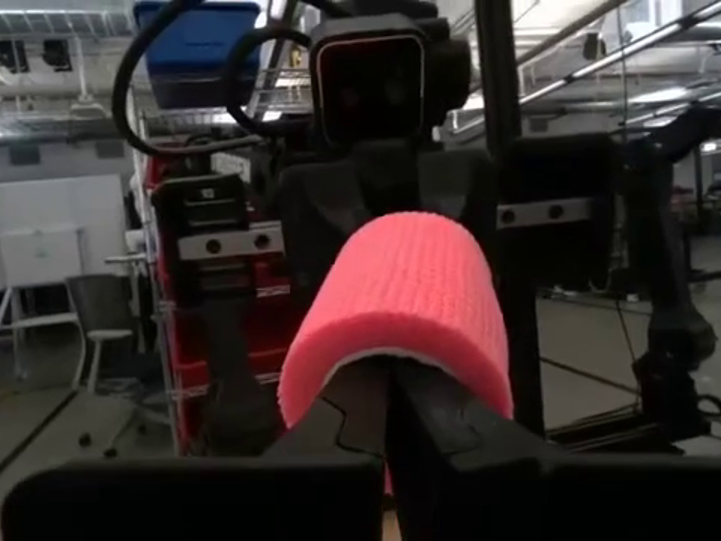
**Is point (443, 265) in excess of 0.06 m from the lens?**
Yes

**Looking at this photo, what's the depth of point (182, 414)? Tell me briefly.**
1.807 m, roughly.

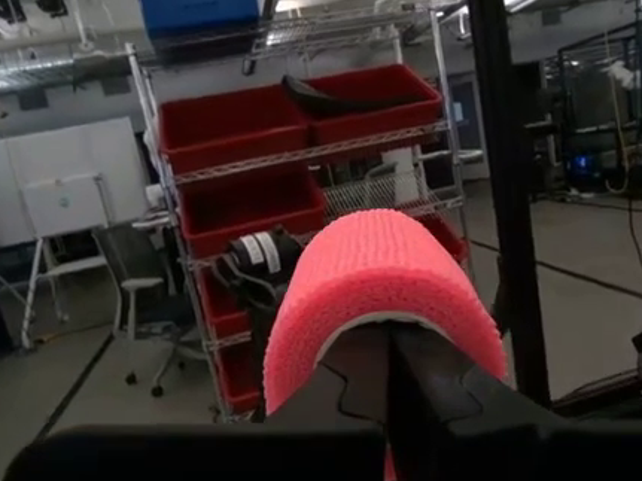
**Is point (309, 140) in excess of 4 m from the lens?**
No

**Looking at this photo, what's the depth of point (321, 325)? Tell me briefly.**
0.093 m, roughly.

